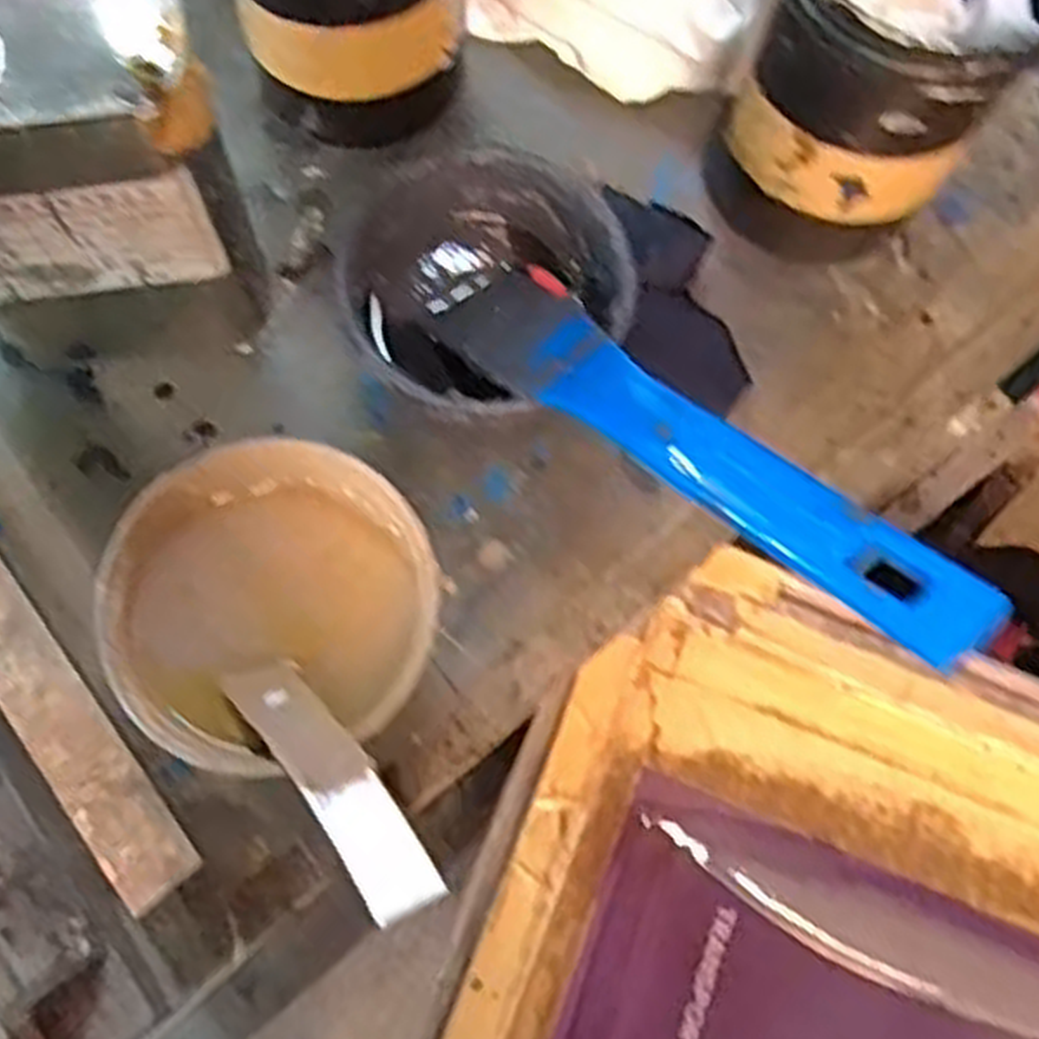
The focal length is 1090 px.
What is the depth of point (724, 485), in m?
0.372
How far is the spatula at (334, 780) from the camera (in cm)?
35.8
